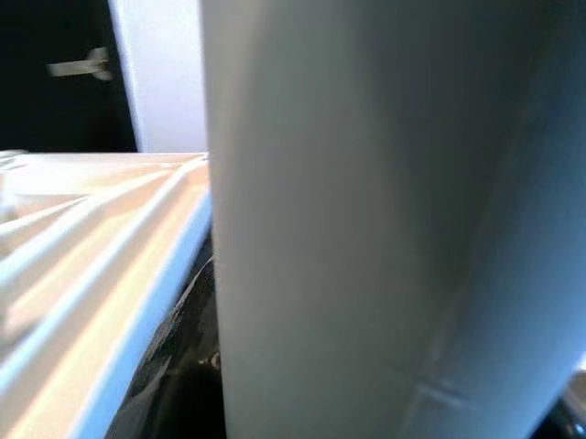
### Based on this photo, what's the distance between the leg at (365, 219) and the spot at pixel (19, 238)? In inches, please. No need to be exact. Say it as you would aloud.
thirteen inches

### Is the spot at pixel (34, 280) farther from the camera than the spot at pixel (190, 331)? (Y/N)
Y

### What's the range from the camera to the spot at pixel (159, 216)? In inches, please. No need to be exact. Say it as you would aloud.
thirteen inches

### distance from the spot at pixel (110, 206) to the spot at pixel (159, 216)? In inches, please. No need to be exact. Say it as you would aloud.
three inches

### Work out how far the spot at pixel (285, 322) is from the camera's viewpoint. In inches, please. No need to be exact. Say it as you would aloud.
two inches

